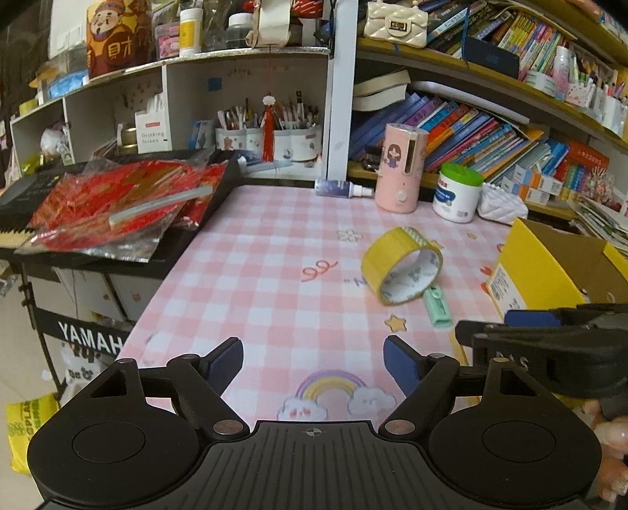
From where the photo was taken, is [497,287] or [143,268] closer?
[497,287]

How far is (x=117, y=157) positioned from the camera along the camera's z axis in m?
0.607

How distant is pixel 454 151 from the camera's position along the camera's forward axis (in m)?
0.617

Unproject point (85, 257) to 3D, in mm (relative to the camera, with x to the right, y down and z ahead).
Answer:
(-351, -20, 347)

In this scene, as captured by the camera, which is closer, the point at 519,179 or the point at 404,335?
the point at 404,335

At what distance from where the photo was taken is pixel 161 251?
0.394 meters

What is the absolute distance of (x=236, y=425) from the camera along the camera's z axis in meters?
0.060

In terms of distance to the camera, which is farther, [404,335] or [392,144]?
[392,144]

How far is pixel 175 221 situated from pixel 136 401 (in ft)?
1.337

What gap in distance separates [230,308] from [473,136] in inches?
26.01

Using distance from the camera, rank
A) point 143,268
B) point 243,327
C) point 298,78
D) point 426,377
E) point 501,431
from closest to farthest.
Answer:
point 501,431 → point 426,377 → point 243,327 → point 143,268 → point 298,78

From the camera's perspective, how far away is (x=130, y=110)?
0.766 m

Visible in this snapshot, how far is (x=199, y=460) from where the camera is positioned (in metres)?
0.048

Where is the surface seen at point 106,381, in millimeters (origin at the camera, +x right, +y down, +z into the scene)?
(-67, 35, 71)

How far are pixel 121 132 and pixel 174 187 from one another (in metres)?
0.550

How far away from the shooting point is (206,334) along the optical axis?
0.296m

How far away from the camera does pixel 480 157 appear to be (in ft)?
2.029

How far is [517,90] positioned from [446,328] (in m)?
0.609

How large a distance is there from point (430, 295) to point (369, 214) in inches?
9.42

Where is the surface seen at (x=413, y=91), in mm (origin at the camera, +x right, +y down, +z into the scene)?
(229, -421, 568)

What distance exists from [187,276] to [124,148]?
2.255ft

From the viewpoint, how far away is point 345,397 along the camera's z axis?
249 mm

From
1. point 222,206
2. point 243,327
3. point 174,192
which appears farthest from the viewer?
point 222,206
